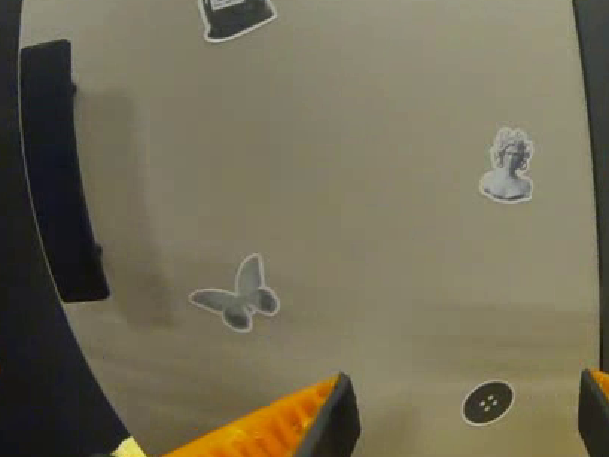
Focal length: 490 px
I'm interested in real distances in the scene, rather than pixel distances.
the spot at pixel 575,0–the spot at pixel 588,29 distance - 0.024 m
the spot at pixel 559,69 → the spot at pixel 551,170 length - 0.076 m
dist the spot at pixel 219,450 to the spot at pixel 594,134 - 0.286 m
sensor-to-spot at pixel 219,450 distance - 0.112 m
